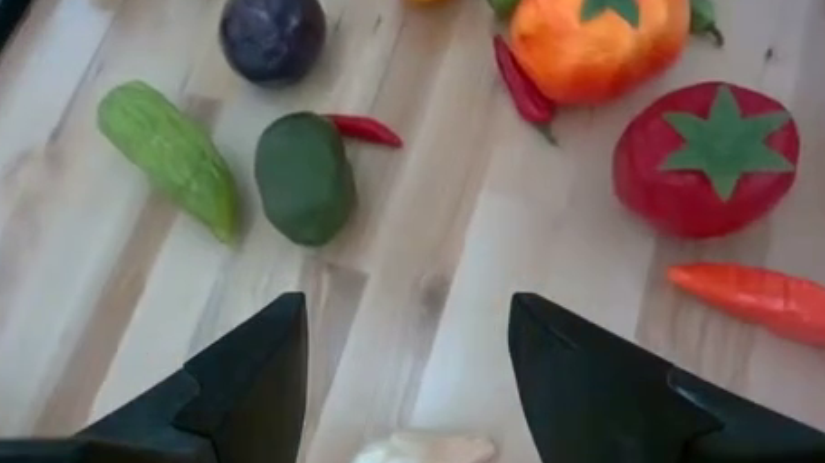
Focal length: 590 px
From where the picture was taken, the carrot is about 23.0 cm away.
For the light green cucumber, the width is 4.2 cm.
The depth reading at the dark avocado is 30.0 cm.
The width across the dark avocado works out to 4.9 cm.
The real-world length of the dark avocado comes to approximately 7.1 cm.
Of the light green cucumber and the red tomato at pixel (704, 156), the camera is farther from the light green cucumber.
